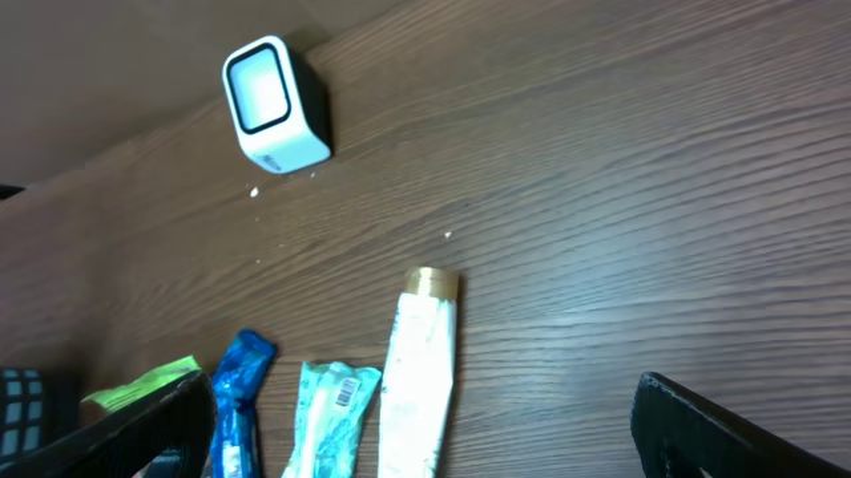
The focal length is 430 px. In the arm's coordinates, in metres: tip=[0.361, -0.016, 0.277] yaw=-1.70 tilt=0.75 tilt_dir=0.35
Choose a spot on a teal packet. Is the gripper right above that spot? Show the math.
Teal packet: pixel (338, 385)
Going straight down, the gripper lands at: (562, 349)
Offset right in the image ~ -0.198 m
Offset up in the image ~ -0.035 m
Image right, in the arm's axes = (cos(yaw), sin(yaw)) = (cos(-1.70), sin(-1.70)) = (-0.129, -0.992)
Image up, in the arm's axes = (-sin(yaw), cos(yaw)) = (0.992, -0.129)
Move = offset right * image right + offset up * image up = -0.198 * (-0.129, -0.992) + (-0.035) * (0.992, -0.129) = (-0.009, 0.201) m
New position = tip + move = (0.361, -0.016) + (-0.009, 0.201) = (0.352, 0.185) m
Distance to move = sqrt((-0.009)**2 + 0.201**2) = 0.201 m
Lined up (within 0.02 m)? 0.201 >= 0.02, so no
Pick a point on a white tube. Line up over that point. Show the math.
White tube: pixel (420, 352)
Going straight down, the gripper lands at: (562, 349)
Offset right in the image ~ -0.110 m
Offset up in the image ~ -0.002 m
Image right, in the arm's axes = (cos(yaw), sin(yaw)) = (cos(-1.70), sin(-1.70)) = (-0.129, -0.992)
Image up, in the arm's axes = (-sin(yaw), cos(yaw)) = (0.992, -0.129)
Move = offset right * image right + offset up * image up = -0.110 * (-0.129, -0.992) + (-0.002) * (0.992, -0.129) = (0.012, 0.109) m
New position = tip + move = (0.361, -0.016) + (0.012, 0.109) = (0.373, 0.093) m
Distance to move = sqrt(0.012**2 + 0.109**2) = 0.110 m
Lined up before moving (within 0.02 m)? 0.110 >= 0.02, so no
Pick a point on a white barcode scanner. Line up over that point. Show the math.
White barcode scanner: pixel (273, 85)
Going straight down, the gripper lands at: (562, 349)
Offset right in the image ~ -0.265 m
Offset up in the image ~ 0.266 m
Image right, in the arm's axes = (cos(yaw), sin(yaw)) = (cos(-1.70), sin(-1.70)) = (-0.129, -0.992)
Image up, in the arm's axes = (-sin(yaw), cos(yaw)) = (0.992, -0.129)
Move = offset right * image right + offset up * image up = -0.265 * (-0.129, -0.992) + 0.266 * (0.992, -0.129) = (0.298, 0.229) m
New position = tip + move = (0.361, -0.016) + (0.298, 0.229) = (0.659, 0.213) m
Distance to move = sqrt(0.298**2 + 0.229**2) = 0.376 m
Lined up before moving (within 0.02 m)? 0.376 >= 0.02, so no
